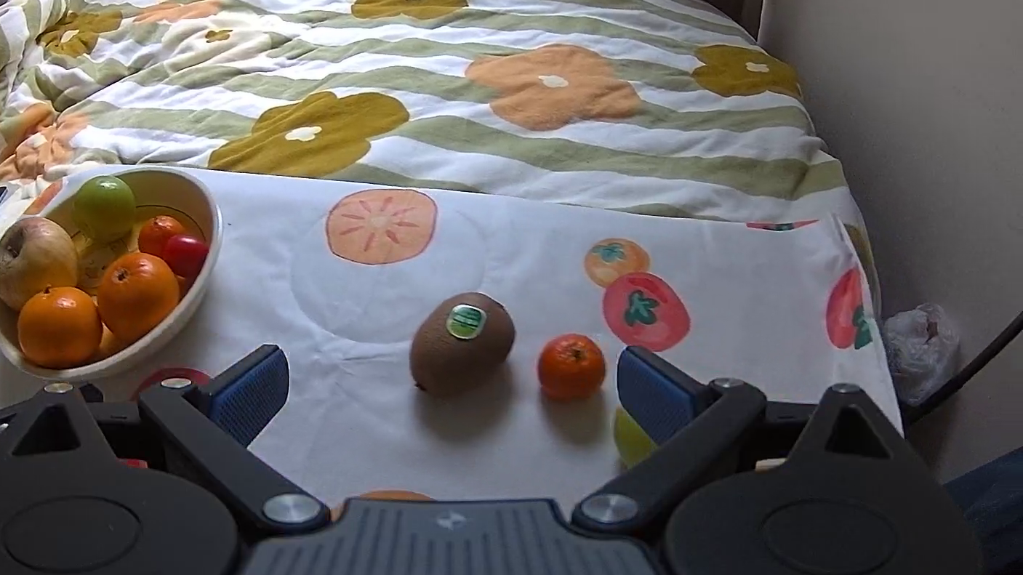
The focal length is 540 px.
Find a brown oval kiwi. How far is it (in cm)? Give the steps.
Location: (462, 344)
Edges: (422, 390), (497, 302)
Span in pixels = sqrt((497 - 422)**2 + (390 - 302)**2) = 116 px
Physical span ~ 6.2 cm
Depth = focal length * physical span / span in pixels = 540 * 6.2 / 116 = 28.9 cm
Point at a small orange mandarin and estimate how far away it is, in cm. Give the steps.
Location: (571, 367)
Edges: (537, 373), (605, 361)
Span in pixels = sqrt((605 - 537)**2 + (373 - 361)**2) = 69 px
Physical span ~ 3.7 cm
Depth = focal length * physical span / span in pixels = 540 * 3.7 / 69 = 29.0 cm
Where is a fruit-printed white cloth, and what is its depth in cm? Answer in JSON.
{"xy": [369, 315], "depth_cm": 32.9}
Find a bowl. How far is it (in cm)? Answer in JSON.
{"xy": [202, 278], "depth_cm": 30.6}
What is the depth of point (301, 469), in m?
0.257
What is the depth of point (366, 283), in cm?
34.7
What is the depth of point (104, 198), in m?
0.346
